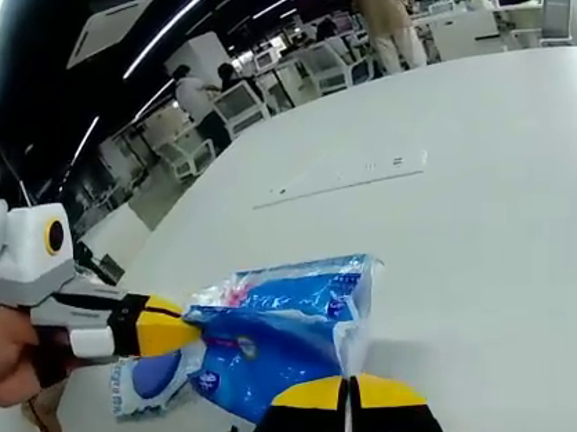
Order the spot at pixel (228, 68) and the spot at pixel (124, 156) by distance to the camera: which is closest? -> the spot at pixel (228, 68)
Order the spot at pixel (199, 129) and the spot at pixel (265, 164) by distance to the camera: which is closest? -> the spot at pixel (265, 164)
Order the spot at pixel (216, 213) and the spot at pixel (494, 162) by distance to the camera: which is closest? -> the spot at pixel (494, 162)
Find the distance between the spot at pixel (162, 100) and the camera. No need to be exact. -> about 17ft
